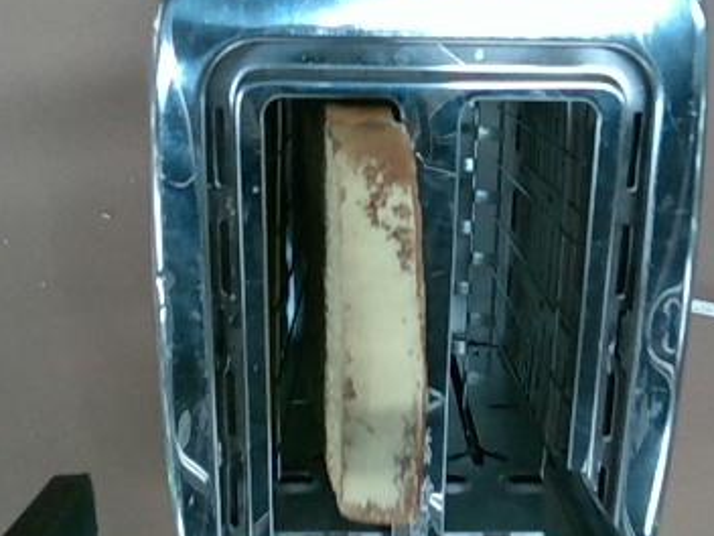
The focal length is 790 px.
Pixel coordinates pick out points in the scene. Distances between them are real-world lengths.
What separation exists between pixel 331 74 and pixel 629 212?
0.299 ft

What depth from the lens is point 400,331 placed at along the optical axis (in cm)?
17.5

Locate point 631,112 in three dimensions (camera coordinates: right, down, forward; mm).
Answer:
(73, -41, 204)

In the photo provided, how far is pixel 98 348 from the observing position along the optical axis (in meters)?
0.421

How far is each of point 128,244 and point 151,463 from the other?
126 mm

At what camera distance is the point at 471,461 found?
0.942ft

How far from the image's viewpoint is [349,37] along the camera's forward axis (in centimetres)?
19.6

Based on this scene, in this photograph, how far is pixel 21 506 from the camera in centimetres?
45.1

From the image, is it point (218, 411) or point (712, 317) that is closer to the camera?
point (218, 411)

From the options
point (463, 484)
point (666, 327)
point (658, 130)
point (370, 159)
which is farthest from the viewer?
point (463, 484)

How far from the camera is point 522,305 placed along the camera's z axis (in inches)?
12.28

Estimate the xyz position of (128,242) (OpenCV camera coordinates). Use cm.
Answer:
(-11.6, -1.3, 40.3)

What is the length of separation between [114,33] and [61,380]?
186mm

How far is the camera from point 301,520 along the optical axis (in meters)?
0.256

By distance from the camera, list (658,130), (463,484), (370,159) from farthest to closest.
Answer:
(463,484) > (658,130) > (370,159)

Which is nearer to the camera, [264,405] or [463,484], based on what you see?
[264,405]

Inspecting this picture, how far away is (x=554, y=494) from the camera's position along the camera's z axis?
14.4 cm

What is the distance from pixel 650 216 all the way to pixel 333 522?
136mm

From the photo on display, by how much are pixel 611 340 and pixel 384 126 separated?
96 millimetres

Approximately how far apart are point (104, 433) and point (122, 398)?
0.077 ft

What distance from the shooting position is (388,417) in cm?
18.0

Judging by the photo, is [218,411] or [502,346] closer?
[218,411]

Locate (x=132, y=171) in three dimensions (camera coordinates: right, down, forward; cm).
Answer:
(-11.2, -4.9, 39.2)
